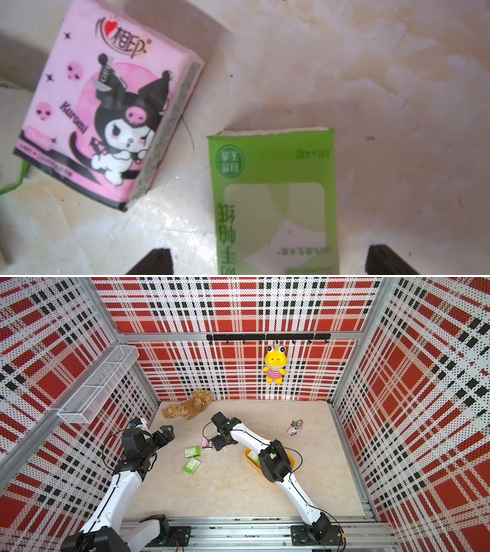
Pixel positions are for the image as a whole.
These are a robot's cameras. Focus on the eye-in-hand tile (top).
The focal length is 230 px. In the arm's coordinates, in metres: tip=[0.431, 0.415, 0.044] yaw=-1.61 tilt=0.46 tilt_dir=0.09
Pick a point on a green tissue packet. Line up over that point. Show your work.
Green tissue packet: pixel (277, 203)
Spot straight below the gripper: (266, 267)
Offset right in the picture ≈ 0.005 m
Offset up in the picture ≈ 0.026 m
Picture right, in the arm's axes = (cos(yaw), sin(yaw)) = (cos(-1.61), sin(-1.61)) = (-0.039, -0.999)
Picture up, in the arm's axes = (-sin(yaw), cos(yaw)) = (0.999, -0.039)
Move = offset right · picture right + offset up · picture up = 0.005 · (-0.039, -0.999) + 0.026 · (0.999, -0.039) = (0.026, -0.006) m
Goal = tip + move = (0.431, 0.415) + (0.026, -0.006) = (0.457, 0.409) m
Length of the move = √(0.026² + (-0.006)²) = 0.027 m
Lined up before the move (within 0.02 m)? 0.027 ≥ 0.02, so no
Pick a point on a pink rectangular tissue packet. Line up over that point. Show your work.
Pink rectangular tissue packet: pixel (104, 101)
Spot straight below the gripper: (266, 267)
Offset right in the picture ≈ -0.064 m
Offset up in the picture ≈ 0.063 m
Picture right, in the arm's axes = (cos(yaw), sin(yaw)) = (cos(-1.61), sin(-1.61)) = (-0.039, -0.999)
Picture up, in the arm's axes = (-sin(yaw), cos(yaw)) = (0.999, -0.039)
Move = offset right · picture right + offset up · picture up = -0.064 · (-0.039, -0.999) + 0.063 · (0.999, -0.039) = (0.065, 0.061) m
Goal = tip + move = (0.431, 0.415) + (0.065, 0.061) = (0.496, 0.476) m
Length of the move = √(0.065² + 0.061²) = 0.089 m
Lined up before the move (within 0.02 m)? 0.089 ≥ 0.02, so no
